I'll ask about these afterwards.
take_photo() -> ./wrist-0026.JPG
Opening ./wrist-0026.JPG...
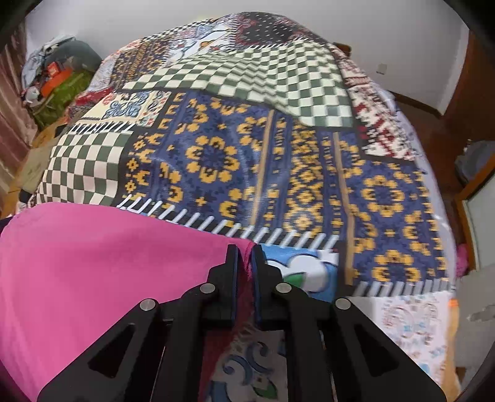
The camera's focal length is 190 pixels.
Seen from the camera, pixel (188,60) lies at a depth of one hundred ninety-eight millimetres.
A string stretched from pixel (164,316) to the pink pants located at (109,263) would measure sixty-three millimetres.
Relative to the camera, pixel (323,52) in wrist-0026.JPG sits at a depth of two hundred two millimetres.
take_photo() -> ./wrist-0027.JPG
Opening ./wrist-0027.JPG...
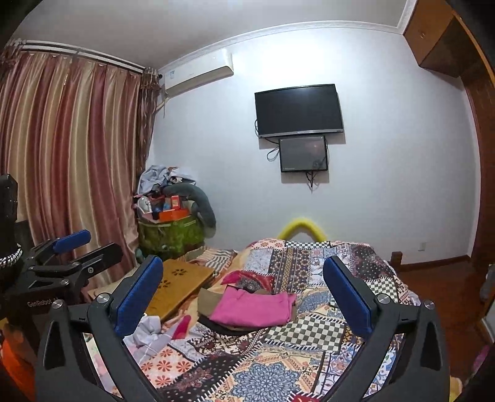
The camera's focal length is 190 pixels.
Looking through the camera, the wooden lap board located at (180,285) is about eight hundred seventeen millimetres away.
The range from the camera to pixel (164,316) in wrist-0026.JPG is sixty-three millimetres.
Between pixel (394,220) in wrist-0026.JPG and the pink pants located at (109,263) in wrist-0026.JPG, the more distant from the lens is pixel (394,220) in wrist-0026.JPG.
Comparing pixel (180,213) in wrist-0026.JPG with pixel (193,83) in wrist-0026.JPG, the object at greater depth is pixel (193,83) in wrist-0026.JPG.
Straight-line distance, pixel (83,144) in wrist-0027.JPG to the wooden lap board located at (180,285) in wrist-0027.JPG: one thousand five hundred fifteen millimetres.
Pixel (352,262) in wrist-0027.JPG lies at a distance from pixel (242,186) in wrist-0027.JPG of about one thousand two hundred sixty-eight millimetres.
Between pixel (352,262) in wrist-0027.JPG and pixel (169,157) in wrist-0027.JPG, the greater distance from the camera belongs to pixel (169,157) in wrist-0027.JPG.
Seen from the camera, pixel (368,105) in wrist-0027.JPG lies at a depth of one thousand two hundred seventeen millimetres.
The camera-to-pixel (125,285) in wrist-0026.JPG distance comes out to ninety-one millimetres.
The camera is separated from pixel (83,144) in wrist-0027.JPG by one thousand two hundred fourteen millimetres.
